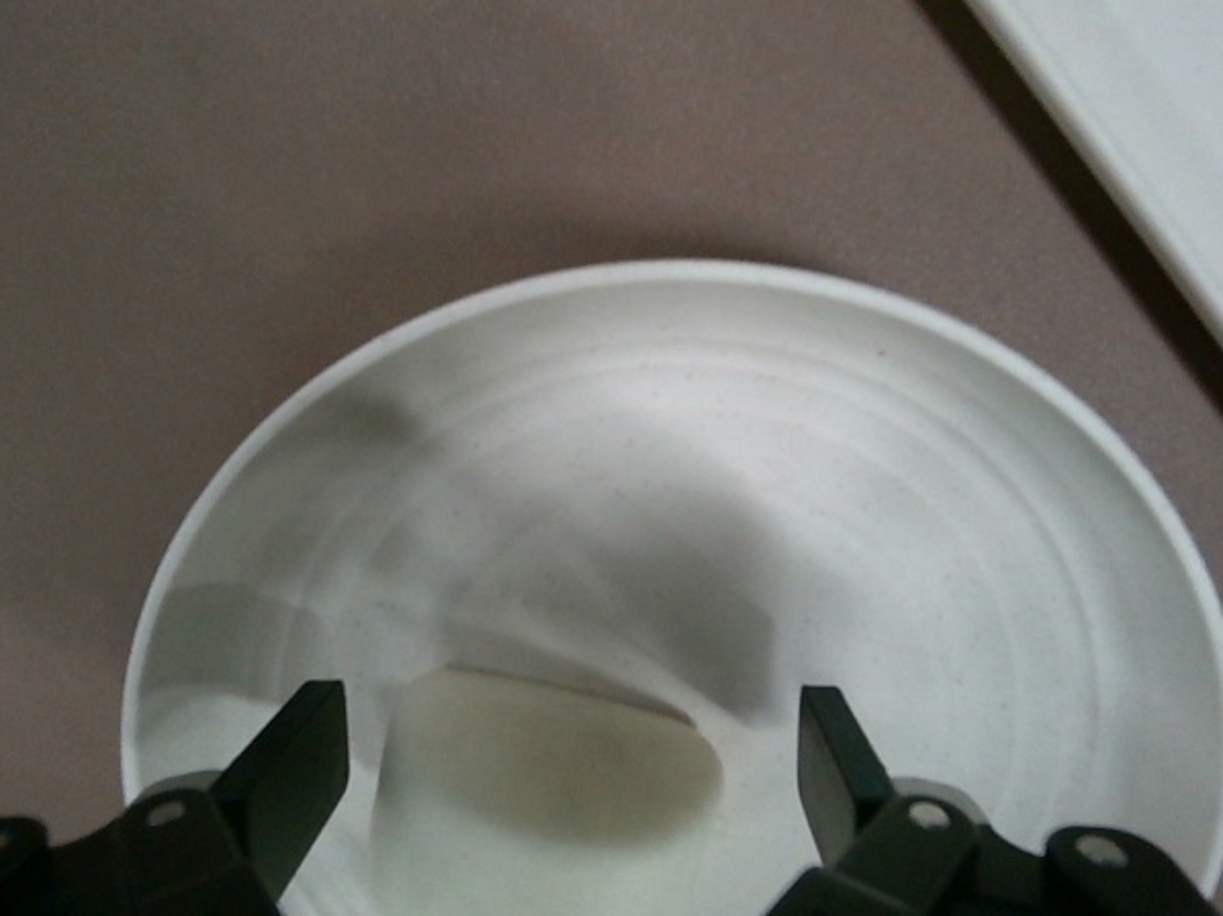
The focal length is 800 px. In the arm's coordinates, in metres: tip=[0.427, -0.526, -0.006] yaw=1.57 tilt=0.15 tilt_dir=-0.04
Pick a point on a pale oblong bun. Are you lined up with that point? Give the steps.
Pale oblong bun: at (555, 759)
Spot straight below the gripper: (572, 733)
Error right in the picture ≈ -0.003 m
Error up in the picture ≈ -0.005 m
Picture right, in the arm's axes = (cos(yaw), sin(yaw)) = (cos(1.57), sin(1.57)) = (0.001, 1.000)
Picture up, in the arm's axes = (-sin(yaw), cos(yaw)) = (-1.000, 0.001)
Move = error right × picture right + error up × picture up = -0.003 × (0.001, 1.000) + (-0.005) × (-1.000, 0.001) = (0.005, -0.003) m
Goal = tip + move = (0.427, -0.526) + (0.005, -0.003) = (0.432, -0.529) m
Length of the move = √(0.005² + (-0.003)²) = 0.006 m
Lined up (within 0.02 m)? 0.006 < 0.02, so yes
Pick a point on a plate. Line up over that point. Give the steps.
Plate: at (782, 448)
Spot straight below the gripper: (572, 733)
Error right in the picture ≈ 0.041 m
Error up in the picture ≈ 0.062 m
Picture right, in the arm's axes = (cos(yaw), sin(yaw)) = (cos(1.57), sin(1.57)) = (0.001, 1.000)
Picture up, in the arm's axes = (-sin(yaw), cos(yaw)) = (-1.000, 0.001)
Move = error right × picture right + error up × picture up = 0.041 × (0.001, 1.000) + 0.062 × (-1.000, 0.001) = (-0.062, 0.041) m
Goal = tip + move = (0.427, -0.526) + (-0.062, 0.041) = (0.365, -0.485) m
Length of the move = √((-0.062)² + 0.041²) = 0.074 m
Lined up already (within 0.02 m)? 0.074 ≥ 0.02, so no
